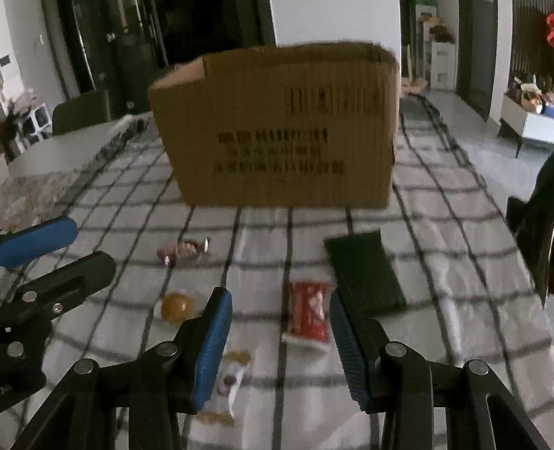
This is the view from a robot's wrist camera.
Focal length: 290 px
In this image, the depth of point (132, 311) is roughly 228 millimetres.
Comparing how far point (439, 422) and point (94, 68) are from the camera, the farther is point (94, 68).
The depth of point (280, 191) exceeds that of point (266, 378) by 117 millimetres.
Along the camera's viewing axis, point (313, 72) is 201 millimetres out.
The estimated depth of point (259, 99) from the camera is 224 millimetres.
